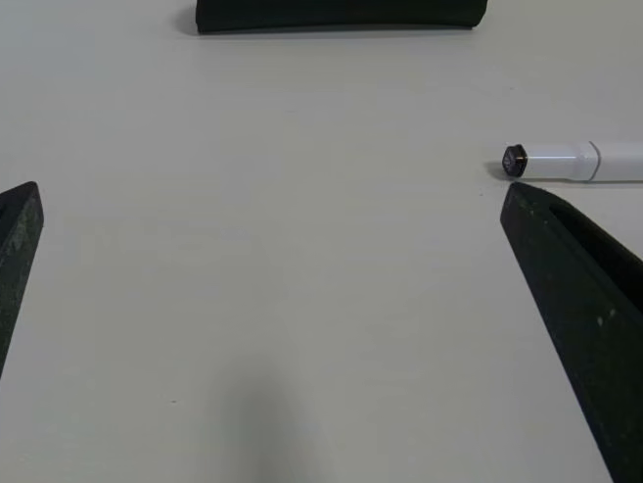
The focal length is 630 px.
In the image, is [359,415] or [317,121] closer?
[359,415]

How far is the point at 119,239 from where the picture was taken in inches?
9.53

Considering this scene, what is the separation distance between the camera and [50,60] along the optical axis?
33.8 centimetres

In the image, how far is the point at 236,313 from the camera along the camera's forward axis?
223mm

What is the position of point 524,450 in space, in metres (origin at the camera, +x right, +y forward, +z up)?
(0.059, 0.200, -0.061)

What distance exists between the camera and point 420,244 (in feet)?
0.85

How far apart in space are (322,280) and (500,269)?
0.227 feet

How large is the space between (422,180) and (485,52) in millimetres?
140

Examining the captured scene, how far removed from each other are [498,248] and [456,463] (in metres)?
0.10

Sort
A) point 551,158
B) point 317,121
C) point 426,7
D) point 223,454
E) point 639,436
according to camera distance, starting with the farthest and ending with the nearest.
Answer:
1. point 426,7
2. point 317,121
3. point 551,158
4. point 223,454
5. point 639,436

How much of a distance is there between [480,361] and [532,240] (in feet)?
0.37

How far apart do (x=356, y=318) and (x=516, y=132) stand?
152mm

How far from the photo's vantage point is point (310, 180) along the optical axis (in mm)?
282

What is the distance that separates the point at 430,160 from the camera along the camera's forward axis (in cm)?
30.2

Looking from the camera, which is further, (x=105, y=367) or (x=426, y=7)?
(x=426, y=7)

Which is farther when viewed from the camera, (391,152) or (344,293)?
(391,152)

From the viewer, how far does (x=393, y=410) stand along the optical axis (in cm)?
20.3

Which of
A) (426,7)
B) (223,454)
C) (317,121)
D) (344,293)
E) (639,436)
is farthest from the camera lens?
(426,7)

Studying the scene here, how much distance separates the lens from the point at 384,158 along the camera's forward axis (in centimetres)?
30.0

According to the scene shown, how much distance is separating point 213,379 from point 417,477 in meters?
0.07

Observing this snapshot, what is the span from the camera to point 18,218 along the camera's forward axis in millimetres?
100

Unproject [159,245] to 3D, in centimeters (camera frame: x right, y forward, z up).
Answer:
(-6.4, 24.2, -0.2)

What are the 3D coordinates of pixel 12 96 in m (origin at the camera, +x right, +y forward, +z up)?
(-0.162, 0.308, 0.076)
